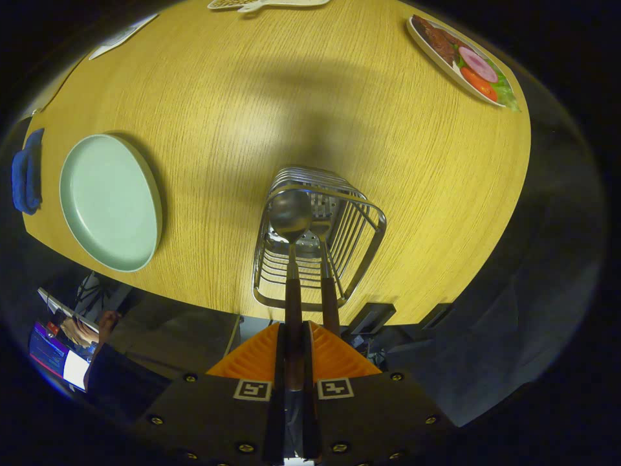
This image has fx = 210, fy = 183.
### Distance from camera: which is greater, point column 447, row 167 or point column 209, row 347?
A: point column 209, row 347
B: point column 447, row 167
A: point column 209, row 347

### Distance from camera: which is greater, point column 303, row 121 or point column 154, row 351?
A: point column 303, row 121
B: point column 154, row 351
B: point column 154, row 351

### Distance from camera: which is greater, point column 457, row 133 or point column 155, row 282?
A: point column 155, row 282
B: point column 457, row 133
A: point column 155, row 282

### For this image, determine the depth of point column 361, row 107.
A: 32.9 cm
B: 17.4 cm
B: 17.4 cm

